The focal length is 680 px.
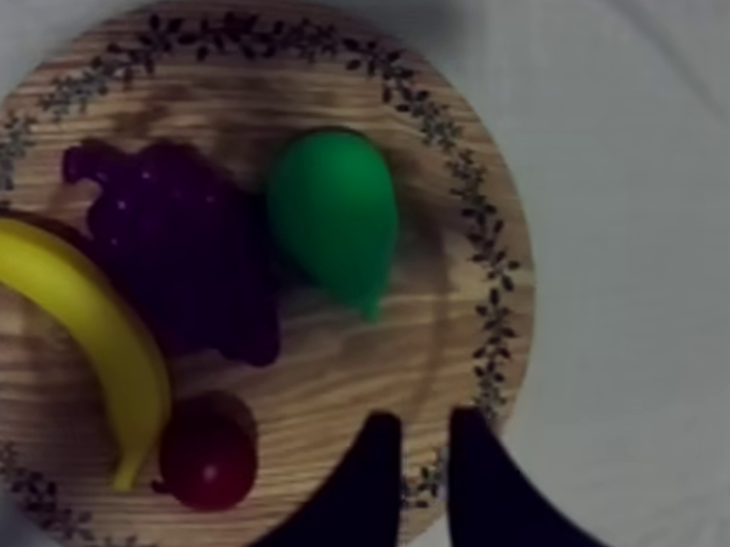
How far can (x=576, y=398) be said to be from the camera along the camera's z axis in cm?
38.1

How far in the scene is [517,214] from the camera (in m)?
0.342

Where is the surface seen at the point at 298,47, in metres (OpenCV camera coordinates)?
(-0.033, -0.107, 0.309)

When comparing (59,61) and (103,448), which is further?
(103,448)

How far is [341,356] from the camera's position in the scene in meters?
0.339

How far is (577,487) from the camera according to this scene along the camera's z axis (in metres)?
0.390

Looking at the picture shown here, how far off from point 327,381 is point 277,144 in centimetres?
12.0

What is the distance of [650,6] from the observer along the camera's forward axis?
1.180 feet

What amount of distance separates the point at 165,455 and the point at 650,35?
0.353 m

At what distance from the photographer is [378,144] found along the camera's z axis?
0.327 meters

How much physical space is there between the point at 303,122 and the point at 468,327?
13.4cm

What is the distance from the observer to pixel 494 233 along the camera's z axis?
0.342 m

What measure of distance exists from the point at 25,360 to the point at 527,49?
0.998 feet

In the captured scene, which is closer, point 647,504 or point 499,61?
point 499,61

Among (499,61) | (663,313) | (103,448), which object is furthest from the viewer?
(663,313)

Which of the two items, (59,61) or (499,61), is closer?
(59,61)

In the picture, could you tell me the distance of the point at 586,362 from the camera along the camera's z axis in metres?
0.379

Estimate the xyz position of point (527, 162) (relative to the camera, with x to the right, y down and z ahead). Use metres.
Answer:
(0.087, -0.060, 0.353)

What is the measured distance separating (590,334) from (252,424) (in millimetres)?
197

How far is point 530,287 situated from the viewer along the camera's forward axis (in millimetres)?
348

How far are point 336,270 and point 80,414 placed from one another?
0.484 feet

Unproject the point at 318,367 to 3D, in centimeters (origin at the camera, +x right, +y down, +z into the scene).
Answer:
(-2.3, 4.7, 33.8)

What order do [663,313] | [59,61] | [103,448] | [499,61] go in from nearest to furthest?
[59,61]
[103,448]
[499,61]
[663,313]
